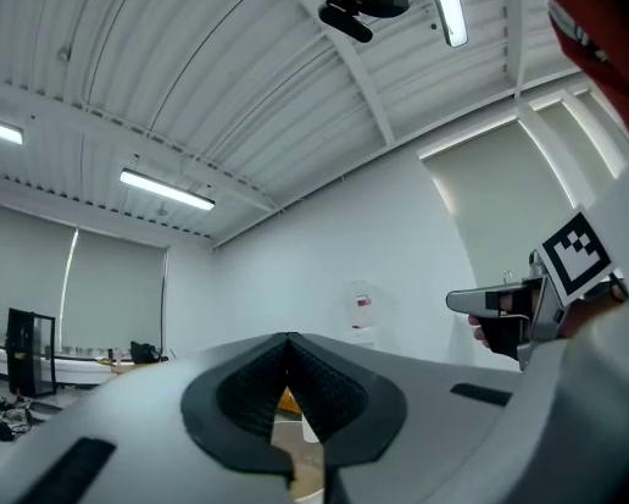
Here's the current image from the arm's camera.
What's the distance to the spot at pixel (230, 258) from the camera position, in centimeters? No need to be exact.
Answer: Approx. 328 centimeters.
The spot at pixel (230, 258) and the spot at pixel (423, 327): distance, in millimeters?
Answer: Approx. 3170 millimeters.
